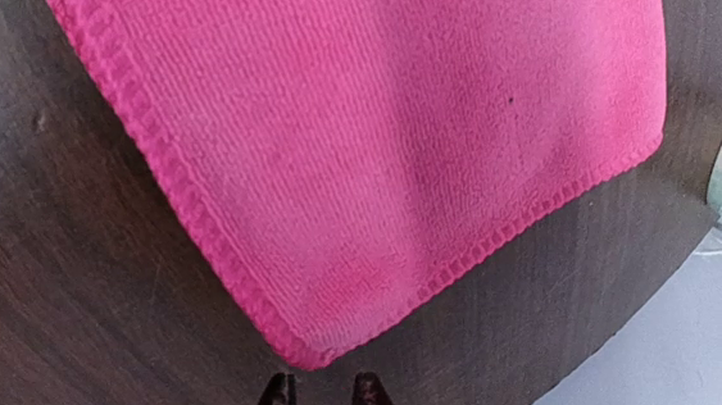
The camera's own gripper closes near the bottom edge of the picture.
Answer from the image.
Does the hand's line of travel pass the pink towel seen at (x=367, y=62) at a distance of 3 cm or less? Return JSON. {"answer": false}
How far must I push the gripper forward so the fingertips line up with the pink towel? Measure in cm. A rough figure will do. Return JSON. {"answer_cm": 2}
